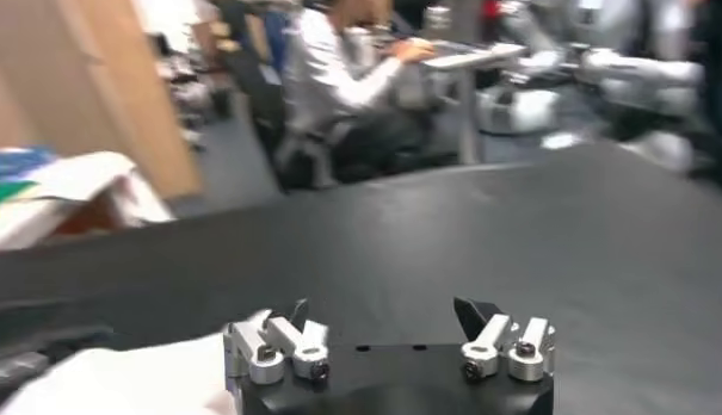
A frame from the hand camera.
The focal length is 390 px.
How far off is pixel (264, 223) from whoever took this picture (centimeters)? about 67.2 centimeters
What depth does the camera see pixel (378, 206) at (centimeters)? about 62.5 centimeters
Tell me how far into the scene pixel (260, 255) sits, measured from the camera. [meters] about 0.585 meters
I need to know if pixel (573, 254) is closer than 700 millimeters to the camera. yes
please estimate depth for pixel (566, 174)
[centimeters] about 57.2 centimeters
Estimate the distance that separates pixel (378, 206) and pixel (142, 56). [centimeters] about 200.0 centimeters
